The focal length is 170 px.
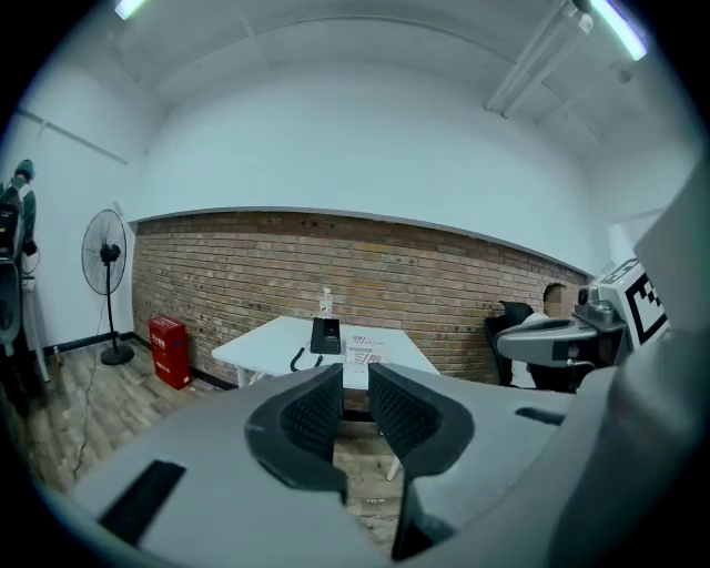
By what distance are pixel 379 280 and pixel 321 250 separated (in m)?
0.420

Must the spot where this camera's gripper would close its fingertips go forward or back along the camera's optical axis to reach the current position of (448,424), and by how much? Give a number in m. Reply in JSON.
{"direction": "back", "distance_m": 0.070}

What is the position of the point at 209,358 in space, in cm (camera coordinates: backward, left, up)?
(-108.2, 123.7, -64.1)

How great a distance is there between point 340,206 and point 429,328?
0.958 m

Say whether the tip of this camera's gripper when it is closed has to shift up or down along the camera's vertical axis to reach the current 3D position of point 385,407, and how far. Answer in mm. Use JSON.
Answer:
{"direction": "down", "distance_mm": 18}

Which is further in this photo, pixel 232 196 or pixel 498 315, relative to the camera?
pixel 498 315

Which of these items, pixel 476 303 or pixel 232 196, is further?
pixel 476 303

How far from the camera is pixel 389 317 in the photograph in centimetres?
105.1

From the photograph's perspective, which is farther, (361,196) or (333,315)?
(333,315)

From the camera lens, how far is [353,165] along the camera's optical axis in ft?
2.914

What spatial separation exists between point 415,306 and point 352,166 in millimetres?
959

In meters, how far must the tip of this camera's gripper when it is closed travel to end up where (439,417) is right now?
0.068

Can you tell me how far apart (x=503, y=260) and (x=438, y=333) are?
766 mm

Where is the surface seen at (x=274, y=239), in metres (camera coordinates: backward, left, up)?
(-1.050, 0.544, 0.300)

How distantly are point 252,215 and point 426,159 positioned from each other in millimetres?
1243

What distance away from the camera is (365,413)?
1.050 m

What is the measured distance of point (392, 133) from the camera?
2.865 feet

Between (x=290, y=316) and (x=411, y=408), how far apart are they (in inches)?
43.47

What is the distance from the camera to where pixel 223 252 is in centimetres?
105.6

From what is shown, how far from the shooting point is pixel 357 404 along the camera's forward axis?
1049 mm

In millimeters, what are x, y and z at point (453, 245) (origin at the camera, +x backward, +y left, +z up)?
(-1038, -669, 258)

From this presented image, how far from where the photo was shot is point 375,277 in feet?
3.437

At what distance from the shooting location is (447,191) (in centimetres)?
88.7

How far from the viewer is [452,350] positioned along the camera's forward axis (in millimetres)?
1055

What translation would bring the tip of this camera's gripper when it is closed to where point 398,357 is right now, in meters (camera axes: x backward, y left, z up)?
(-0.538, -0.172, -0.255)
